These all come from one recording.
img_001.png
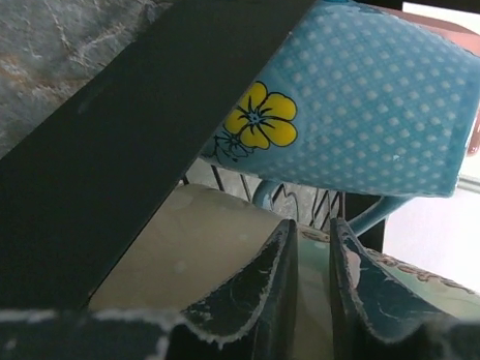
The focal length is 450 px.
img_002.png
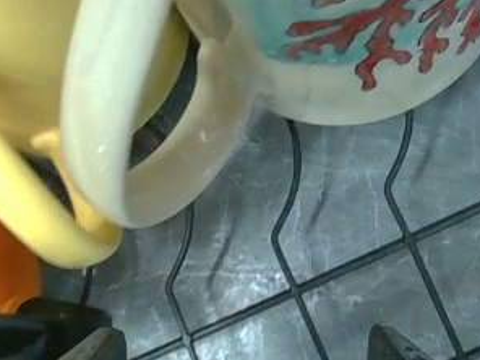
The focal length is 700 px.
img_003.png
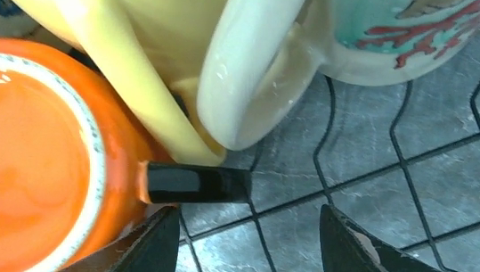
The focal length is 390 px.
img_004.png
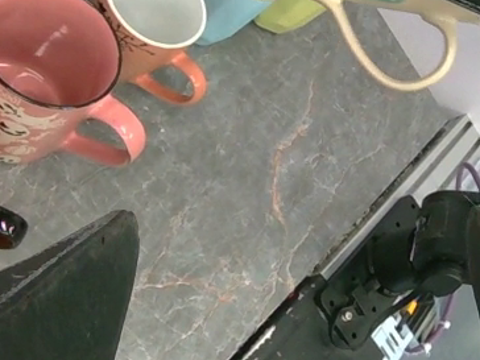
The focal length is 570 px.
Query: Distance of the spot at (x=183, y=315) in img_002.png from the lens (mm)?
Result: Around 231 millimeters.
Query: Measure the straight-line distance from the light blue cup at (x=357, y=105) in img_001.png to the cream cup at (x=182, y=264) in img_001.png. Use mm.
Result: Approximately 75 millimeters.
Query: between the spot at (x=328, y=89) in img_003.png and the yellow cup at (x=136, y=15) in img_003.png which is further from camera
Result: It's the spot at (x=328, y=89) in img_003.png.
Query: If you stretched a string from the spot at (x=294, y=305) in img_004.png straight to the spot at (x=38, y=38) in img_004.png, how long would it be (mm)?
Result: The distance is about 319 millimeters.
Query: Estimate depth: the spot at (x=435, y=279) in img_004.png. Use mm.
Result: Roughly 508 millimeters from the viewpoint.
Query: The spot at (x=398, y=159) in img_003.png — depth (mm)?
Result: It's about 190 millimeters away.
